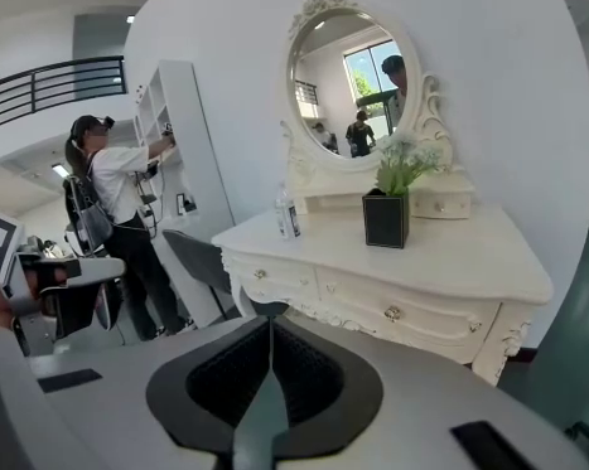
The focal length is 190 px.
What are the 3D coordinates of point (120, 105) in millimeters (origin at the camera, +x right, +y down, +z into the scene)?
(-2634, -1960, 1833)

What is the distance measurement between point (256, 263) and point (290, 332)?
0.529 m

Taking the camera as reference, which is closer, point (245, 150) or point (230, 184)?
point (245, 150)

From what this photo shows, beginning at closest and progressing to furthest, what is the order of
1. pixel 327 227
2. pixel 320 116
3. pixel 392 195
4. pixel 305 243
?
pixel 392 195
pixel 305 243
pixel 327 227
pixel 320 116

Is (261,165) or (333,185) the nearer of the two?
(333,185)

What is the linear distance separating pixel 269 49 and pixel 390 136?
28.87 inches

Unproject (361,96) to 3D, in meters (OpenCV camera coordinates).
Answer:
(0.253, -0.496, 0.579)

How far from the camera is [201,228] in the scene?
1.217m

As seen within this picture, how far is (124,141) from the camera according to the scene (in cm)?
200.9

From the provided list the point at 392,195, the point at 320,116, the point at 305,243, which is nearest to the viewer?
the point at 392,195

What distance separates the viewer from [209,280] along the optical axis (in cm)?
96.7

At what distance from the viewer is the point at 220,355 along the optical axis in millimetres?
71

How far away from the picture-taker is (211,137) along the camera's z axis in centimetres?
114.4

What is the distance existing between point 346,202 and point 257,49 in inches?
32.74

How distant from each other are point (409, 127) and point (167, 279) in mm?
1491

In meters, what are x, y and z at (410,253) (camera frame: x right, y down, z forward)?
(0.244, 0.042, 0.375)

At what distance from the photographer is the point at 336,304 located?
490 millimetres

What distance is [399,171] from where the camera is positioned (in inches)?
14.85

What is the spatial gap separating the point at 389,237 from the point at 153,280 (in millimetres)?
1313

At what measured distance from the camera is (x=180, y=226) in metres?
1.140

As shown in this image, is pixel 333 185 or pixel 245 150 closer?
pixel 333 185

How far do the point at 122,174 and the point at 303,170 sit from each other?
3.307 feet

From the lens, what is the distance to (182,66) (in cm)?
88.9
